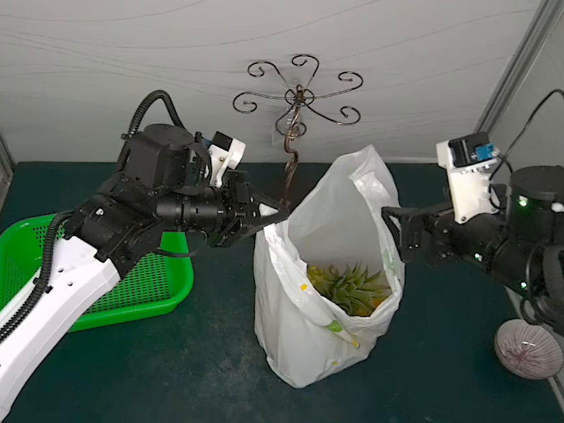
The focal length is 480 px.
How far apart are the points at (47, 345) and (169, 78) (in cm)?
73.9
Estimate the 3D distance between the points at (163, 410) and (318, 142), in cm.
69.1
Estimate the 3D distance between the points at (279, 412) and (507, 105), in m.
0.850
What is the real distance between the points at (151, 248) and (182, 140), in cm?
12.3
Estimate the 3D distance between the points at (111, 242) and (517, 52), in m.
0.981
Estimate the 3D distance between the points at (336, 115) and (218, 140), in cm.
31.5
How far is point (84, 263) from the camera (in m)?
0.475
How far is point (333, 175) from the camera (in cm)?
80.1
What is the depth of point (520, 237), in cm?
43.6
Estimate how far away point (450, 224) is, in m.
0.528
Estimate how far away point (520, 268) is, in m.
0.451
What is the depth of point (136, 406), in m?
0.866
